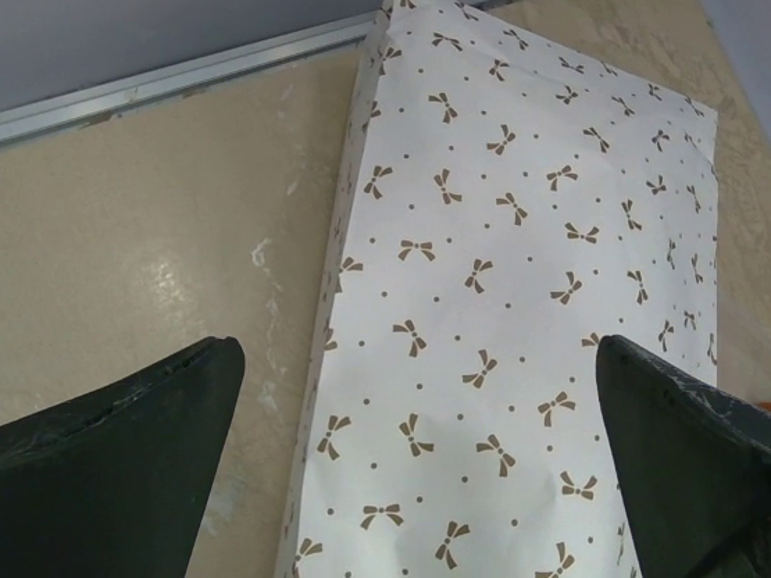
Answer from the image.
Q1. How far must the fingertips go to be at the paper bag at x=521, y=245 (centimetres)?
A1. 14.9 cm

